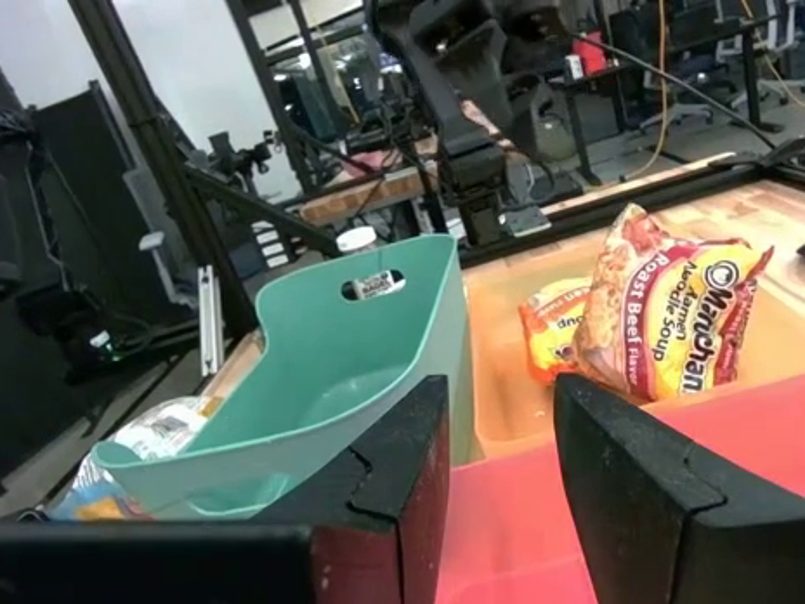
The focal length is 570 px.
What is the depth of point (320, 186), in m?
1.96
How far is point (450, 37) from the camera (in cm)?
45.8
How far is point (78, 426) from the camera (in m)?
2.94
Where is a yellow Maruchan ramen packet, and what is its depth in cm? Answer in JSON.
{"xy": [672, 295], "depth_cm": 35.2}
